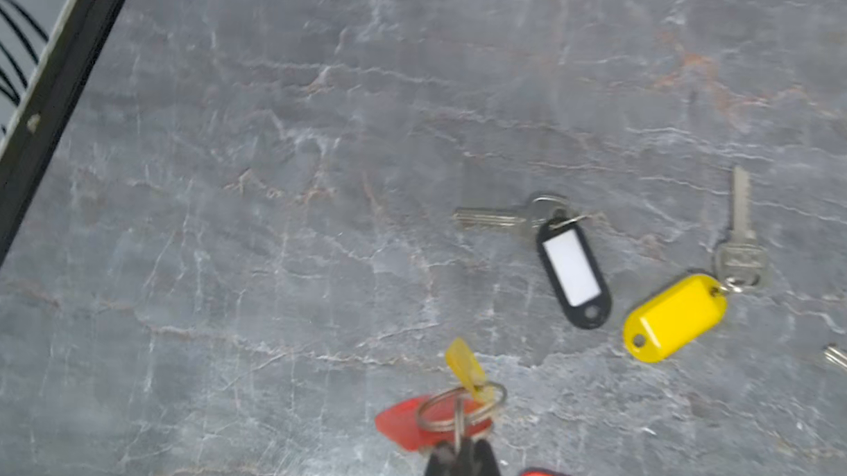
Whats the length of the yellow-tagged key seen at 687,309
=> Approximately 4.8cm
Could you estimate how far the yellow-tagged key seen at 687,309 is from the camera?
=> Approximately 20.4cm
Please tell me the depth of the red-tagged metal key seen at 395,422 as seen from the camera.
=> Approximately 20.1cm
